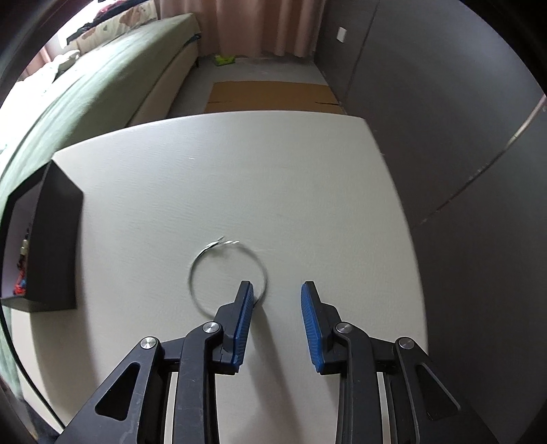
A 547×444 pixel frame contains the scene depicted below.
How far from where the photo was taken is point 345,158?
175 mm

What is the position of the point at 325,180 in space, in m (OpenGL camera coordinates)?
(0.039, 0.044, -0.164)

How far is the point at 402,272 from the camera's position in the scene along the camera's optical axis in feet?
0.454

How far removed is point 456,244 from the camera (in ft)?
1.182

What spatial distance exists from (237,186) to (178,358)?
125 mm

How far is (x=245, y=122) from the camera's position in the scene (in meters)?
0.183

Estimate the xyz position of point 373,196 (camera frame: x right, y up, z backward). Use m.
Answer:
(0.082, 0.032, -0.162)

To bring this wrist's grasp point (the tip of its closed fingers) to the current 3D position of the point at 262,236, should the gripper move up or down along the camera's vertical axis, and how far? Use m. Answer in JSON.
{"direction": "up", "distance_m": 0.035}

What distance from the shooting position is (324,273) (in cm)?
13.7

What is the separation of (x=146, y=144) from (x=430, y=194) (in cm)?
60.0

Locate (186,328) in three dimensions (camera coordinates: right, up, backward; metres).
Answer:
(-0.057, -0.060, -0.117)

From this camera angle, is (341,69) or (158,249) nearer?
(158,249)

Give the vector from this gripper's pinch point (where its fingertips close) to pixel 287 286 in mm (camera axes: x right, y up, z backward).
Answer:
(6, 4, -4)

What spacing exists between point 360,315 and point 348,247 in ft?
0.159

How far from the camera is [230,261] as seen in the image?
0.446ft

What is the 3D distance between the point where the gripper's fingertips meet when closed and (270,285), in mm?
7

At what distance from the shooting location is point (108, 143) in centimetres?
16.9

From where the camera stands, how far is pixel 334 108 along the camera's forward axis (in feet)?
2.905

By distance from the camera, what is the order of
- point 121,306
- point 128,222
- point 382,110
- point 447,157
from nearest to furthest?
1. point 121,306
2. point 128,222
3. point 447,157
4. point 382,110

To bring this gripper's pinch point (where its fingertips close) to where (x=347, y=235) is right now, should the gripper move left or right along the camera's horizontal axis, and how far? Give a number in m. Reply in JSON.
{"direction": "right", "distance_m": 0.051}

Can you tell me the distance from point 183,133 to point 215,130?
0.108 feet

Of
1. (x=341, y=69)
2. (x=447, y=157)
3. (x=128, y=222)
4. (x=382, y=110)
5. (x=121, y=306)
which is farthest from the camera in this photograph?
(x=341, y=69)

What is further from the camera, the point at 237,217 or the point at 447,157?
the point at 447,157

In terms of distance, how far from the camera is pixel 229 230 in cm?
14.3

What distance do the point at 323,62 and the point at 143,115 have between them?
113.1 cm

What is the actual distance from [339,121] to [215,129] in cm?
12.7

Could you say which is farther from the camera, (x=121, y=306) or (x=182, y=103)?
(x=182, y=103)
